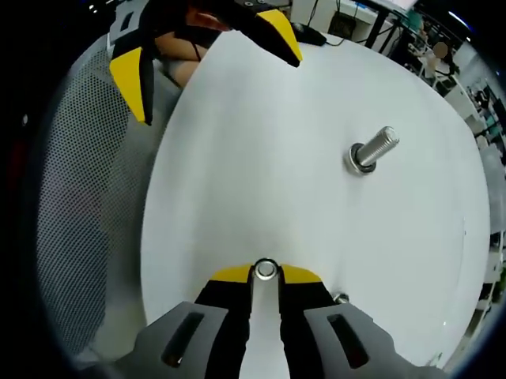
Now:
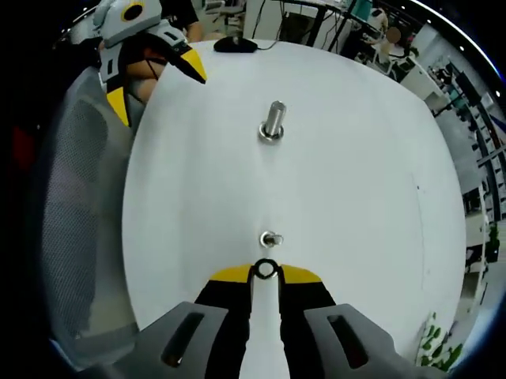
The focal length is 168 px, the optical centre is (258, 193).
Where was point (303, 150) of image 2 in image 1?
[388, 189]
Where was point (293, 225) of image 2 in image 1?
[363, 284]
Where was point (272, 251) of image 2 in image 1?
hidden
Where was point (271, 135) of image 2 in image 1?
[361, 165]
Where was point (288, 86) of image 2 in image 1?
[368, 97]
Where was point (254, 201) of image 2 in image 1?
[329, 255]
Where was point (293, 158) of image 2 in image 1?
[378, 198]
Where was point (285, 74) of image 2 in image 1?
[362, 81]
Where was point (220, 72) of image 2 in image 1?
hidden
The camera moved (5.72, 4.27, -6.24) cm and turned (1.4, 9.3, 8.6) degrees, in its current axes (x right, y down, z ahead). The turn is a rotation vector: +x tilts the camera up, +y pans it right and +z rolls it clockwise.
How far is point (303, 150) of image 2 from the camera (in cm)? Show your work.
Same point in image 1: (388, 189)
Lens distortion: too large to triangulate
Estimated depth: about 24.2 cm
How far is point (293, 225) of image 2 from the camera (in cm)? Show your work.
Same point in image 1: (363, 284)
Lens distortion: too large to triangulate
Estimated depth: about 21.0 cm
